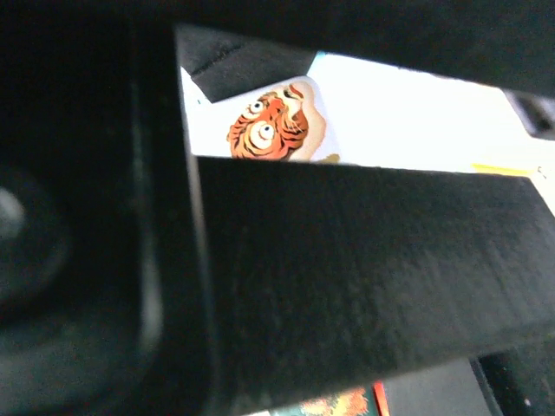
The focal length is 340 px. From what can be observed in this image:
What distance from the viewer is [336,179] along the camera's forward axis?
1.46 inches

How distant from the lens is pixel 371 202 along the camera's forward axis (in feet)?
0.124

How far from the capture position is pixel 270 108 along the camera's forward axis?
98 millimetres

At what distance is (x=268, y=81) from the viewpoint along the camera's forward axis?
4.01 inches
